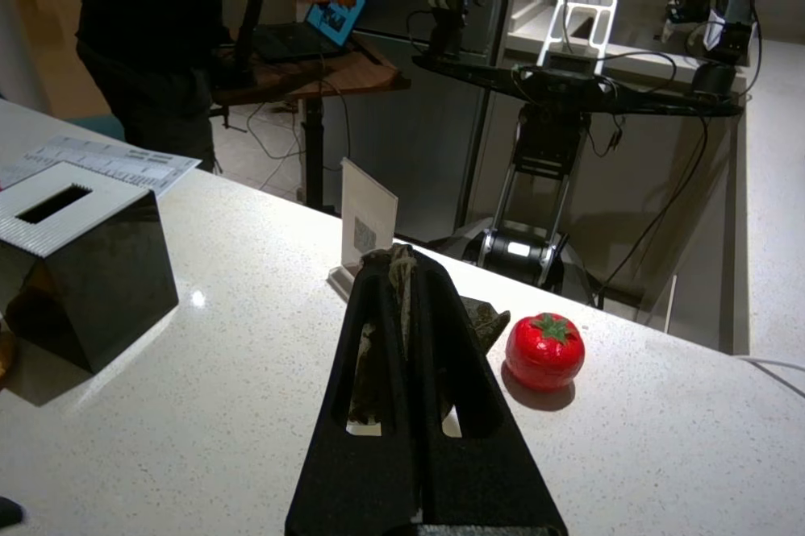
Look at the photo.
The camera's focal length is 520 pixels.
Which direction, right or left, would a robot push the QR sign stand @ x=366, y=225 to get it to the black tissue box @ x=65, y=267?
Left

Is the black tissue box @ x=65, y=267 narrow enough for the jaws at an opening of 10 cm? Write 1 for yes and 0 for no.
0

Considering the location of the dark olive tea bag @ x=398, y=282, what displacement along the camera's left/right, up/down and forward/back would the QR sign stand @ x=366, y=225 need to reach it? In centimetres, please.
Right: 0.1 cm, then down: 7.6 cm, then back: 47.2 cm

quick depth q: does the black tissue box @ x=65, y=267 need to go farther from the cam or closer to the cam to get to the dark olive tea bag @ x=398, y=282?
Closer

